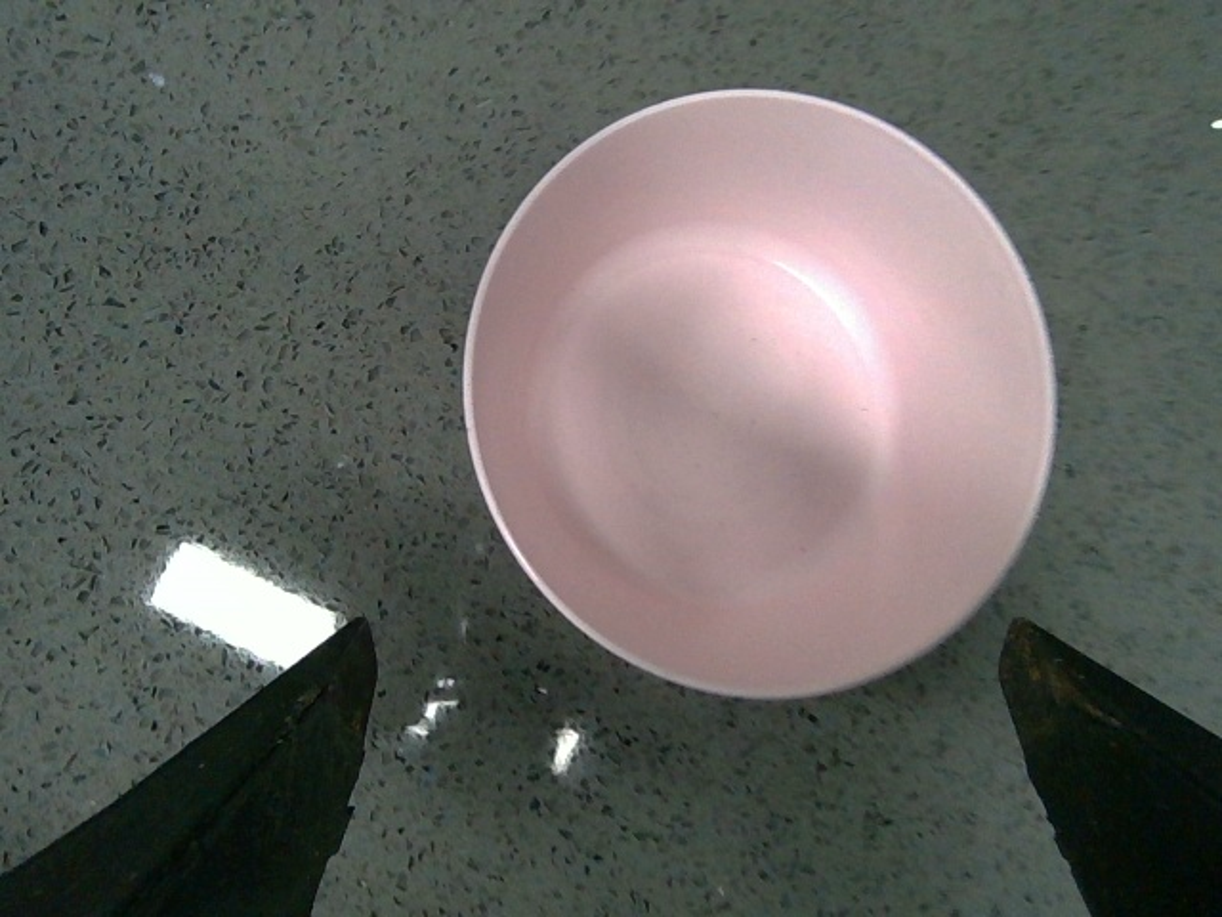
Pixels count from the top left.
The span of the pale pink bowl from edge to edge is 4.6 in.
